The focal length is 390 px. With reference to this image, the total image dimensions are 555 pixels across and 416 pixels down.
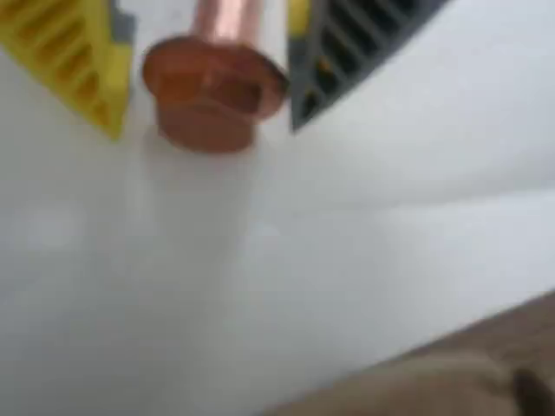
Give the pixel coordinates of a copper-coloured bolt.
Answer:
(212, 87)

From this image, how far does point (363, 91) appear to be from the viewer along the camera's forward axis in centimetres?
10.6

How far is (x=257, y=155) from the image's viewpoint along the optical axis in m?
0.114

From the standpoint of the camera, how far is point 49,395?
0.482ft

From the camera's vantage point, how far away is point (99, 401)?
0.145 metres

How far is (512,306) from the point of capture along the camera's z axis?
11.5 centimetres

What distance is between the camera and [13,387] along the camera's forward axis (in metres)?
0.148
